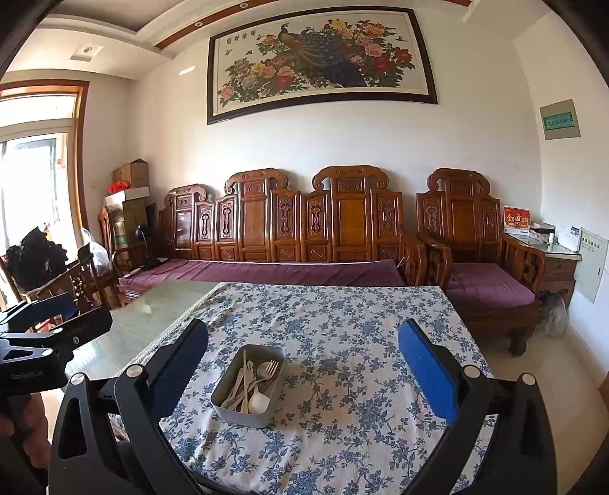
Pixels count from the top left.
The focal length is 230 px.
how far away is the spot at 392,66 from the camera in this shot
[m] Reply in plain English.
The spot at 392,66 sits about 1.19 meters away.
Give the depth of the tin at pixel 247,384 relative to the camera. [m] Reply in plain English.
It's 0.48 meters away.
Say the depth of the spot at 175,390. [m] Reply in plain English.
0.07 meters, roughly.
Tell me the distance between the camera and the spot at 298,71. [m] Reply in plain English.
1.36 meters from the camera.
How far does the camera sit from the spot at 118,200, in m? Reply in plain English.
Roughly 1.61 meters from the viewpoint.
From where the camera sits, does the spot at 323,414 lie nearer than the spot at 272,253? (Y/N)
Y
